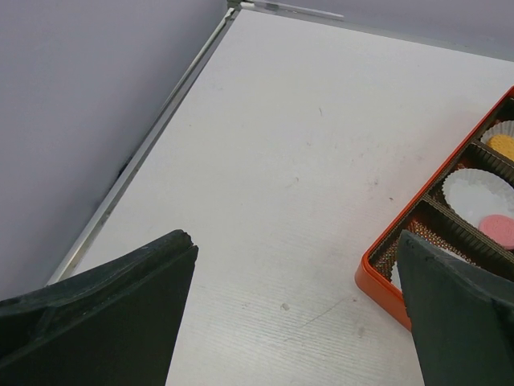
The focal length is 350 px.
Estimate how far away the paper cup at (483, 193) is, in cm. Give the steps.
Actual span ≈ 5.8 cm
Endpoints: (482, 220), (484, 171)
Apparent span = √((484 − 482)² + (220 − 171)²) = 49 px
Distance from the camera = focal length × actual span / apparent span = 350 × 5.8 / 49 = 41.4 cm
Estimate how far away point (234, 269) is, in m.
0.371
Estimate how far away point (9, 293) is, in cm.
36.1
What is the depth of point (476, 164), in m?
0.416
